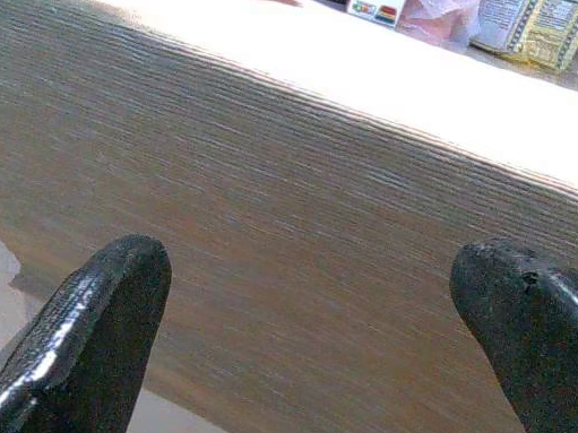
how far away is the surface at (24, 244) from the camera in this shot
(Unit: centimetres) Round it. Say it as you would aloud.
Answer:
twenty-one centimetres
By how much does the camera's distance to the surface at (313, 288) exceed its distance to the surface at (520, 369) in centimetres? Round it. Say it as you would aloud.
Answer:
eight centimetres
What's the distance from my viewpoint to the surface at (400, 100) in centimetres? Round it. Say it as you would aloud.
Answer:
fifteen centimetres
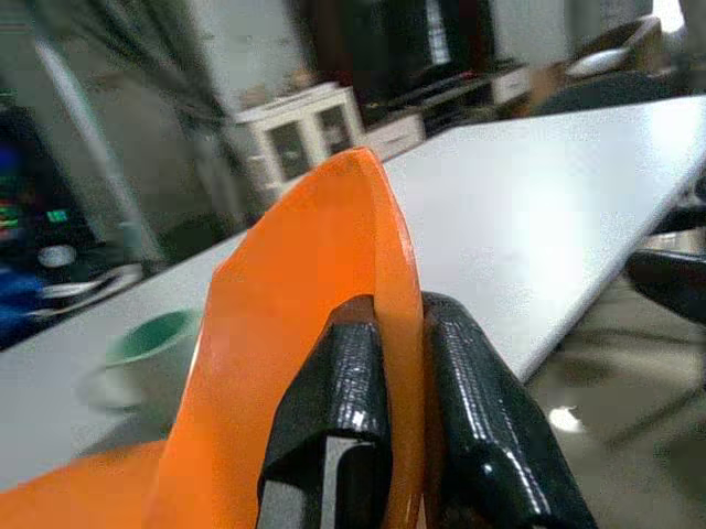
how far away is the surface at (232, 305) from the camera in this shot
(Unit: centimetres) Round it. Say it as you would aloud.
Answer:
twenty-one centimetres
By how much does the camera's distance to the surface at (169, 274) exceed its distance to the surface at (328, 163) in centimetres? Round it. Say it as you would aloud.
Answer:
seventy centimetres
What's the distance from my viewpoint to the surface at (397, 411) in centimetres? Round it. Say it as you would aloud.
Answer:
seven centimetres
